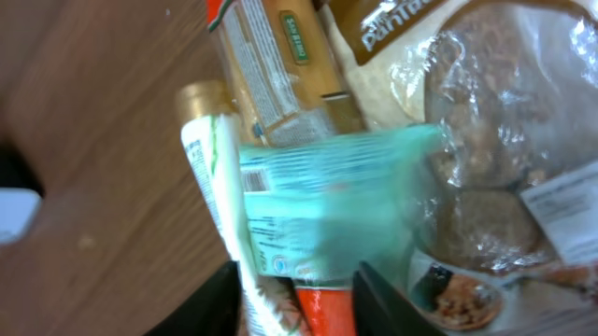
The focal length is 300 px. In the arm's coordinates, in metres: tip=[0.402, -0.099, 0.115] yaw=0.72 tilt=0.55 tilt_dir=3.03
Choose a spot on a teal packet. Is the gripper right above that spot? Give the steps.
Teal packet: pixel (341, 190)
Spot straight below the gripper: (344, 232)
Offset right in the image ≈ -0.002 m
Offset up in the image ≈ 0.020 m
Image right, in the arm's axes = (cos(yaw), sin(yaw)) = (cos(0.72), sin(0.72)) = (0.752, 0.659)
Image up, in the arm's axes = (-sin(yaw), cos(yaw)) = (-0.659, 0.752)
Move = offset right · image right + offset up · image up = -0.002 · (0.752, 0.659) + 0.020 · (-0.659, 0.752) = (-0.015, 0.014) m
Goal = tip + move = (0.402, -0.099) + (-0.015, 0.014) = (0.387, -0.085) m
Distance to move = √((-0.015)² + 0.014²) = 0.021 m
Lined up (within 0.02 m)? 0.021 ≥ 0.02, so no
